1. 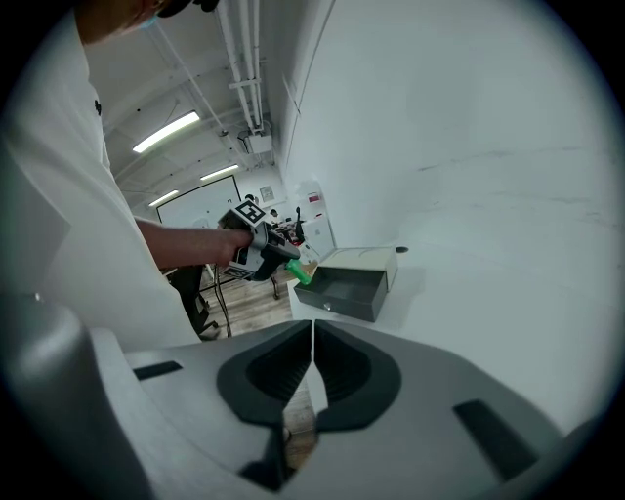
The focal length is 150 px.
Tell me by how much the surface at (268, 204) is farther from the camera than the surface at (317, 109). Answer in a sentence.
In this image, the surface at (268, 204) is behind the surface at (317, 109) by roughly 3.6m.

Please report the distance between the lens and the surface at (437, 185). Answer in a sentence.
The surface at (437, 185) is at a depth of 0.4m.

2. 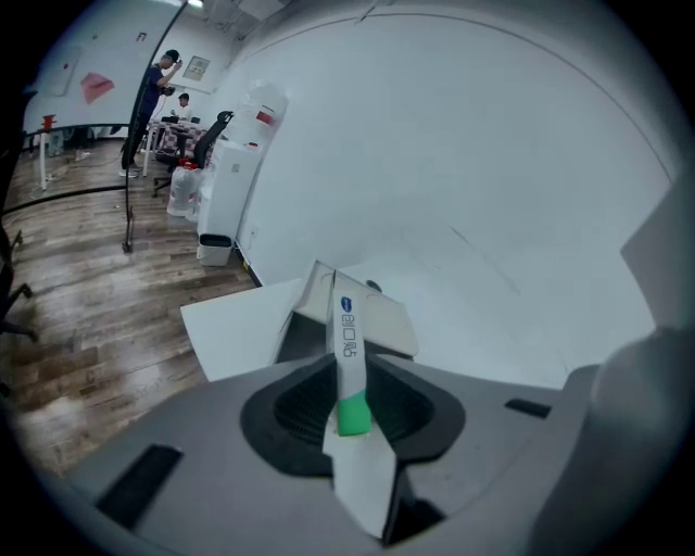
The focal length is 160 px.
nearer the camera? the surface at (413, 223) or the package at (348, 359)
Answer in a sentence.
Of the surface at (413, 223) and the package at (348, 359), nearest the camera position is the package at (348, 359).

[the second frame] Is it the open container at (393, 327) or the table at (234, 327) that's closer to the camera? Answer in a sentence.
In the comparison between the open container at (393, 327) and the table at (234, 327), the closer to the camera is the table.

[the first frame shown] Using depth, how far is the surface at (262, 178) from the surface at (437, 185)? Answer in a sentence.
The 3D distance between the surface at (262, 178) and the surface at (437, 185) comes to 4.9m.

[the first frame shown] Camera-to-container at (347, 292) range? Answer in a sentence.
The container at (347, 292) has a depth from the camera of 0.4m.

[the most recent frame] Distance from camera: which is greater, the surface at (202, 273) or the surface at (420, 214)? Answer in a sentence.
Of the surface at (202, 273) and the surface at (420, 214), the one with the larger depth is the surface at (202, 273).

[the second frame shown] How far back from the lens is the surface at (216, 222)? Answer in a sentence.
The distance between the lens and the surface at (216, 222) is 1.0m.

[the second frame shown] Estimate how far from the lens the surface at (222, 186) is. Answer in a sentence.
The surface at (222, 186) lies at roughly 0.8m from the camera.

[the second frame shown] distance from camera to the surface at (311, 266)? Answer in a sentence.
The z-distance from the camera to the surface at (311, 266) is 0.3m.

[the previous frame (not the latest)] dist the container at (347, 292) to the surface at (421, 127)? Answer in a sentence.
The container at (347, 292) and the surface at (421, 127) sit about 0.6m from each other.

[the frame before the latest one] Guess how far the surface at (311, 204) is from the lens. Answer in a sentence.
The camera sees the surface at (311, 204) at a depth of 1.6m.

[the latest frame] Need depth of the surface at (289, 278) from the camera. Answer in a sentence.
The scene depth at the surface at (289, 278) is 0.9m.

